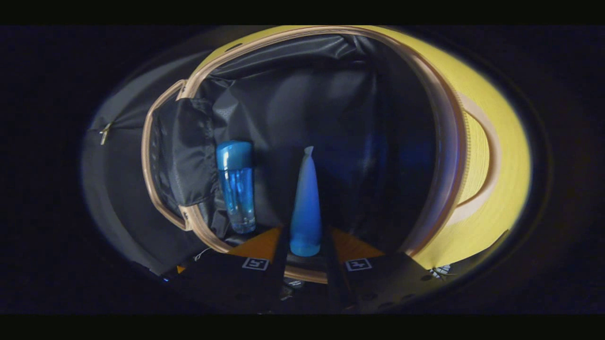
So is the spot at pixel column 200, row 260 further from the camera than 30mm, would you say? yes
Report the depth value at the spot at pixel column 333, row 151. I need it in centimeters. 13.6cm
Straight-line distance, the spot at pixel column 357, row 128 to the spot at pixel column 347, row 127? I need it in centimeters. 1.0cm
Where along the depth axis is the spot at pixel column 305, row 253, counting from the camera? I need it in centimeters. 12.5cm
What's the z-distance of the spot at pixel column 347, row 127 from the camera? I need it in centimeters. 12.6cm
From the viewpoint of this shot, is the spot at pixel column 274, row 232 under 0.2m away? yes
